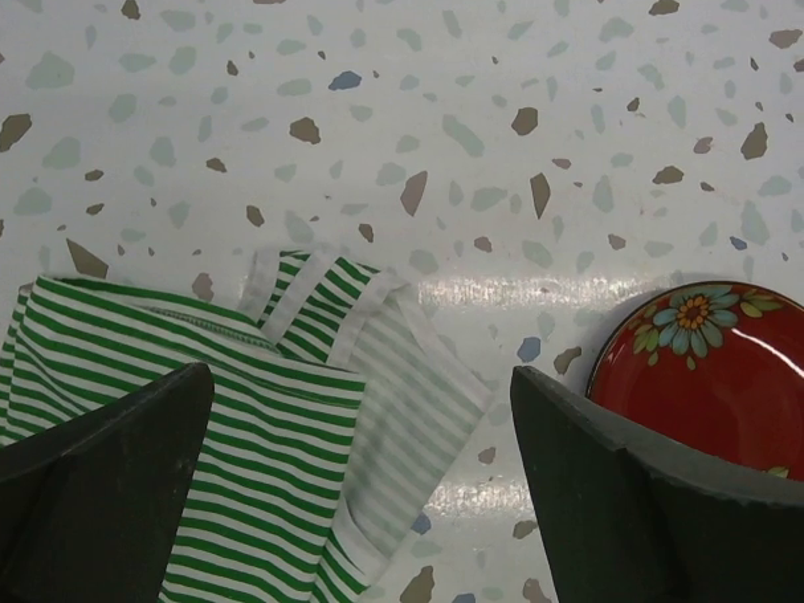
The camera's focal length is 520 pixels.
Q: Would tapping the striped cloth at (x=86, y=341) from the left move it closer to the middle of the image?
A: yes
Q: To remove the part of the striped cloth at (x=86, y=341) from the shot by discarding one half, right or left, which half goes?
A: left
